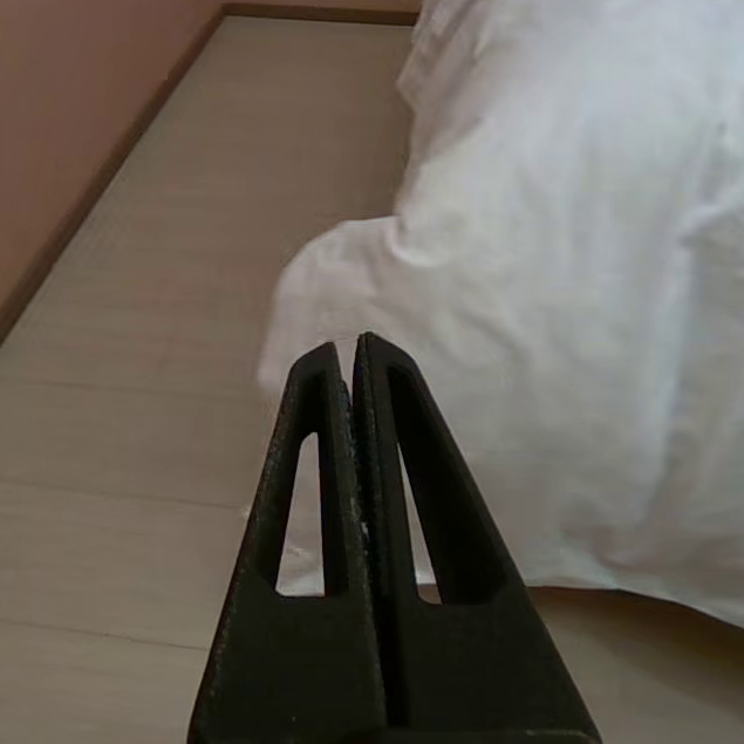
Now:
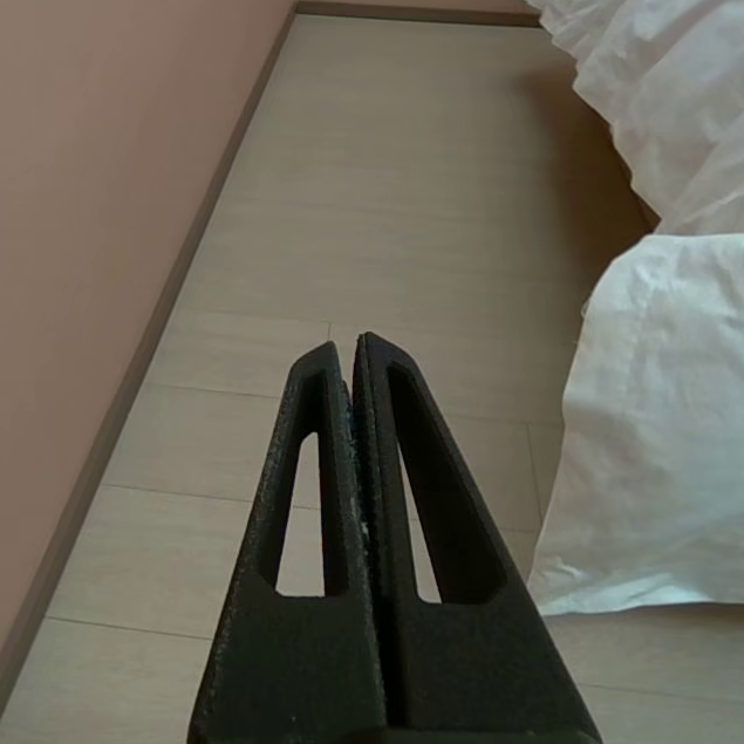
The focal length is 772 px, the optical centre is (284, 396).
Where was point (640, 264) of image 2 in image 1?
[320, 249]
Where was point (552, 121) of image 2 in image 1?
hidden
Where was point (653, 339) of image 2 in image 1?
[319, 321]
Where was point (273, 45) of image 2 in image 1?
[189, 46]
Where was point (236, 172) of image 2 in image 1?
[126, 171]
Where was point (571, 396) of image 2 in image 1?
[263, 377]
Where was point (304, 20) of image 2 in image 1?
[232, 21]
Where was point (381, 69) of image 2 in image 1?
[297, 69]
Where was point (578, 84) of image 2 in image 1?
[401, 80]
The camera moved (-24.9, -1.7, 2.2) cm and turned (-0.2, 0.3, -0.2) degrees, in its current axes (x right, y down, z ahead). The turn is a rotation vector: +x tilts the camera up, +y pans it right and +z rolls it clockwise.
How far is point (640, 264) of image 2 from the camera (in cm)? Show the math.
In image 1: (320, 249)
Lens distortion: small
Without the rotation = (320, 249) rotated by (0.2, -0.3, 0.2) degrees = (316, 246)
Parallax in x = 316 − 640 = -324 px
Pixels from centre = 316 − 284 = 32 px
Depth = (focal length × move right − pixels from centre × move ahead) / parallax = (772 × (-24.9) − 32 × 2.2) / (-324) = (-19222.8 − 70.4) / (-324) = -19293.2 / (-324) = 59.5 cm
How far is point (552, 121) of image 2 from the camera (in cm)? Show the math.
In image 1: hidden, so can't triangulate
Depth ≈ 192.5 cm
